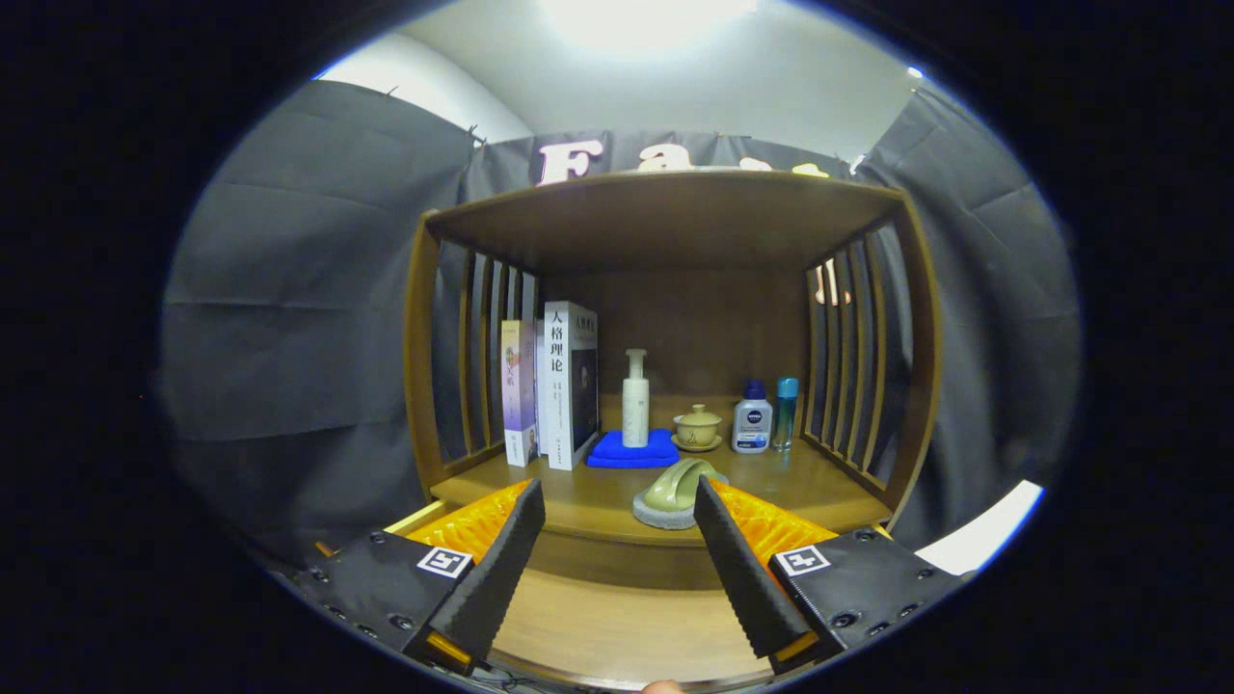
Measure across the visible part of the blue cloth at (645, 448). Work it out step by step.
Real span ≈ 12.4 cm
Edges: (592, 451), (676, 447)
Span in pixels = √((676 - 592)² + (451 - 447)²) = 84 px
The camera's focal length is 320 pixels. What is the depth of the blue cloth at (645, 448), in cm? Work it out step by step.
Distance from the camera = focal length · real span / span in pixels = 320 · 12.4 / 84 = 47.2 cm
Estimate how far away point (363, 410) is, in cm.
63.5
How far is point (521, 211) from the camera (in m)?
0.31
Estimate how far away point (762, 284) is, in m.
0.55
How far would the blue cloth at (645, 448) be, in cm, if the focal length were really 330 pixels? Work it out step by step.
Distance from the camera = focal length · real span / span in pixels = 330 · 12.4 / 84 = 48.7 cm
